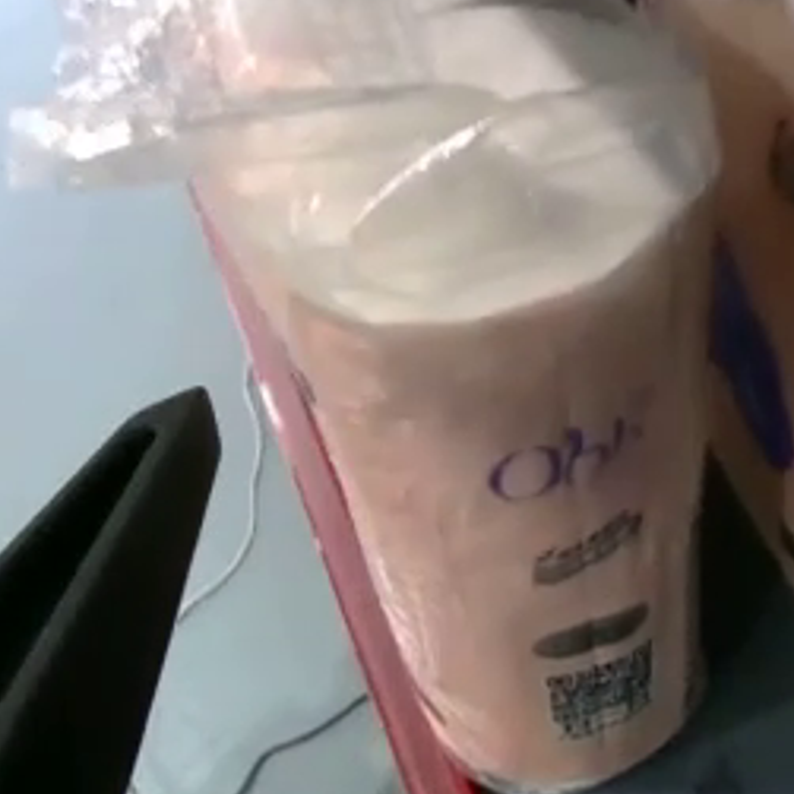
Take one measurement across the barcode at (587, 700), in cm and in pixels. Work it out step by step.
True size: about 2.6 cm
Edge pixels: (551, 714), (649, 678)
Size in the image = sqrt((649 - 551)^2 + (714 - 678)^2) = 104 px
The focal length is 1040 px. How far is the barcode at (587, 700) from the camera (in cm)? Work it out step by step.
Distance = focal length * true size / size in the image = 1040 * 2.6 / 104 = 26.0 cm
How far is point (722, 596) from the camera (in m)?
0.320
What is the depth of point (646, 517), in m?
0.204
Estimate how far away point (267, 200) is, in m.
0.151
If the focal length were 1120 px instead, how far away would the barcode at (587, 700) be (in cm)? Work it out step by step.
Distance = focal length * true size / size in the image = 1120 * 2.6 / 104 = 28.0 cm
